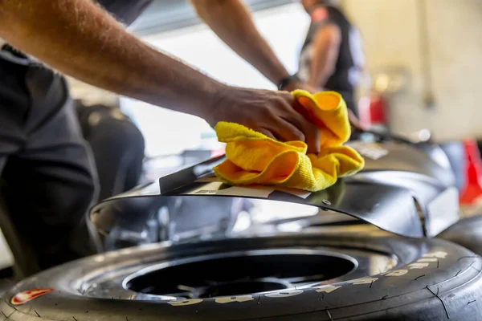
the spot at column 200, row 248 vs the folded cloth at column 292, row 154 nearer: the folded cloth at column 292, row 154
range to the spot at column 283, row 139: 1.33 metres
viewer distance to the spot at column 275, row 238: 1.79 metres
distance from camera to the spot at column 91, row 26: 1.25 metres
